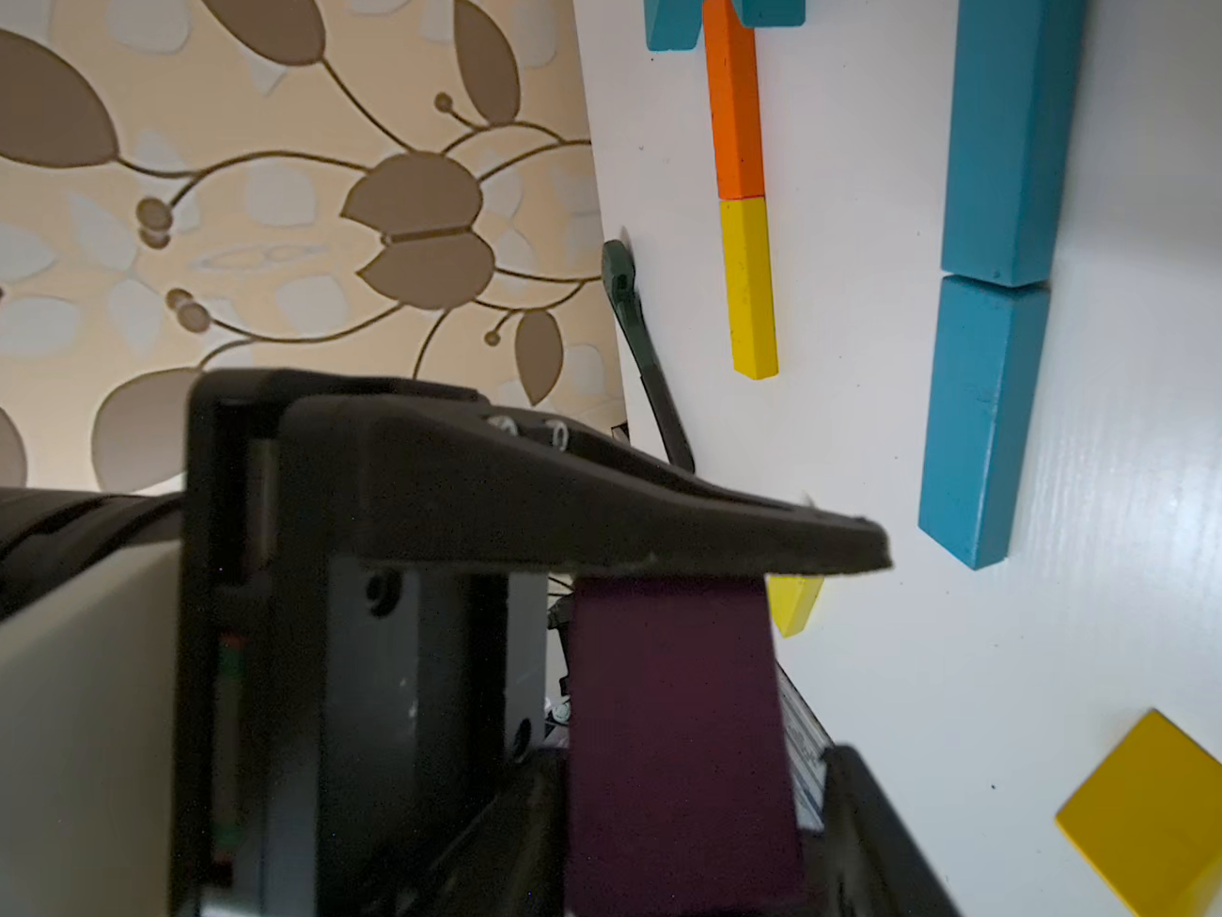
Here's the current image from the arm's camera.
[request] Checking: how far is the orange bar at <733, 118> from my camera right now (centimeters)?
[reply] about 29.1 centimeters
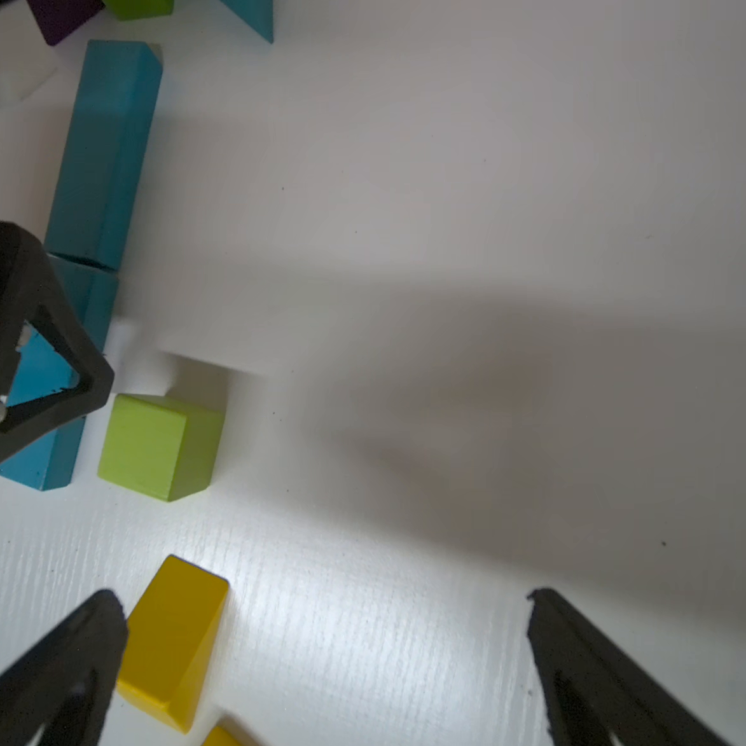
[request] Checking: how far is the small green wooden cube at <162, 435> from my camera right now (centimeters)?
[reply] about 15.2 centimeters
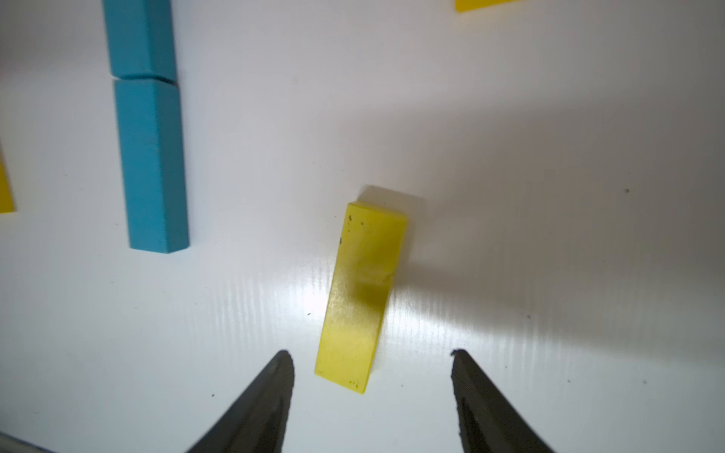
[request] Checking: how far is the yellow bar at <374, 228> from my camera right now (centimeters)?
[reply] about 11.7 centimeters
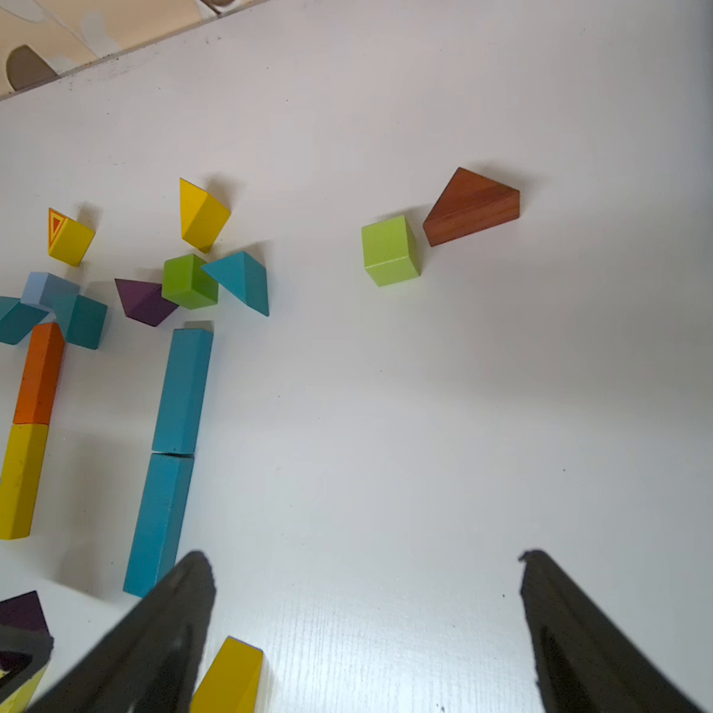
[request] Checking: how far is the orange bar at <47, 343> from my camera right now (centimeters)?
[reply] about 37.6 centimeters
